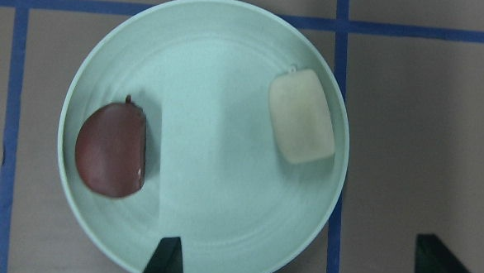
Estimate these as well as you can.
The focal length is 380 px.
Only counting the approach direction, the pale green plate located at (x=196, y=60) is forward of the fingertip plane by 12 centimeters.
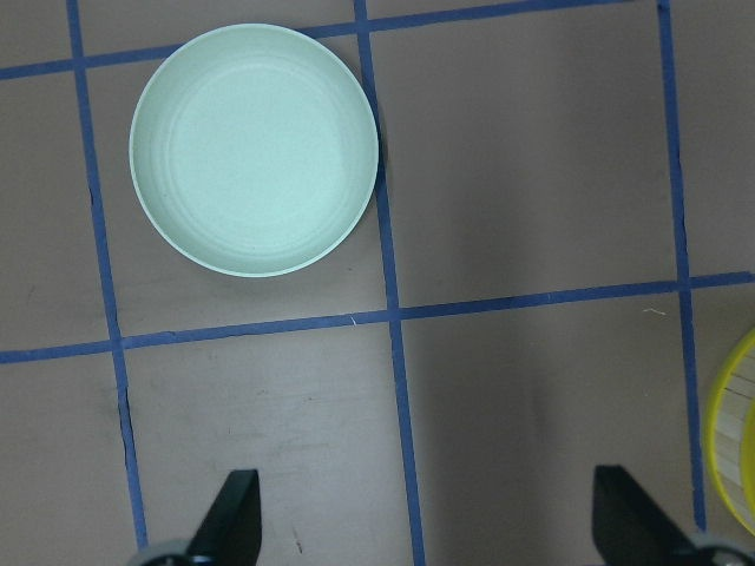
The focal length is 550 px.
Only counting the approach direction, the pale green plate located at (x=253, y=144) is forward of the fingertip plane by 31 centimeters.
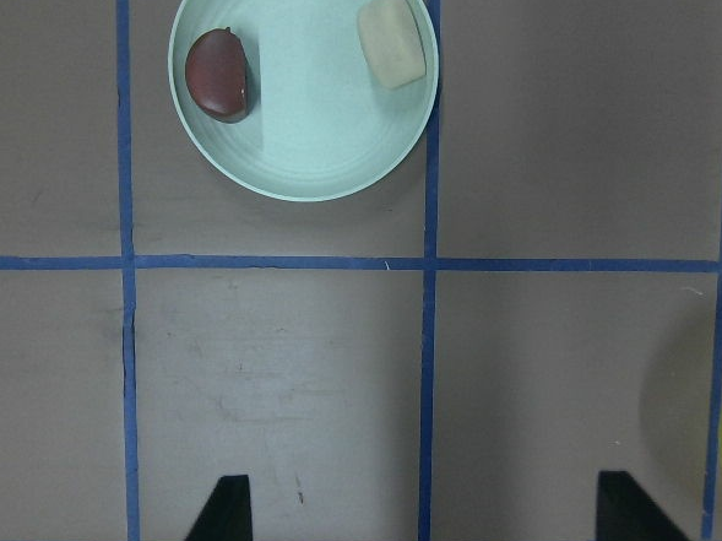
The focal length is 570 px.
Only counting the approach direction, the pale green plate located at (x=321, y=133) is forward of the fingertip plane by 30 centimeters.
